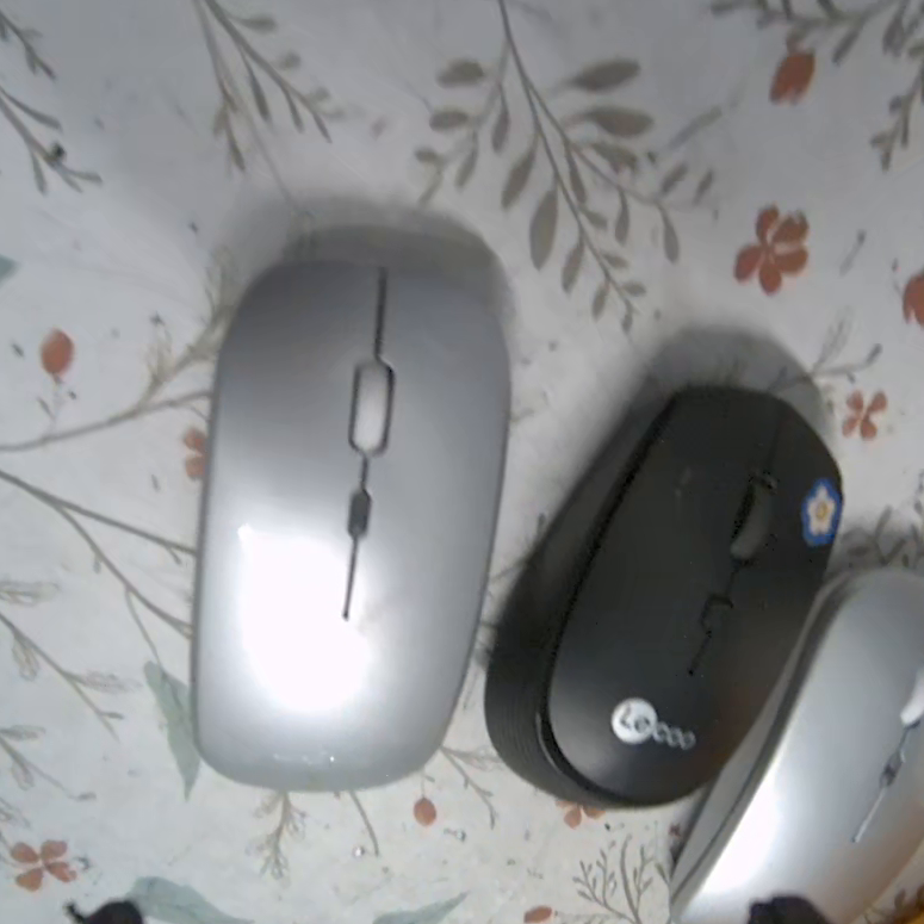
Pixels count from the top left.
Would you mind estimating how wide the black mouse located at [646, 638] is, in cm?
5.8 centimetres
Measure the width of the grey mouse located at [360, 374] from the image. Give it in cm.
5.4 centimetres
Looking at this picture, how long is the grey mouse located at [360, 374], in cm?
10.3 centimetres
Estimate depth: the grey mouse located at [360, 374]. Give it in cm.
14.2 centimetres
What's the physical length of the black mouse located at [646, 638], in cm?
9.0 centimetres
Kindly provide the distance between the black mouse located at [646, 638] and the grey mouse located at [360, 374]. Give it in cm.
7.6 centimetres
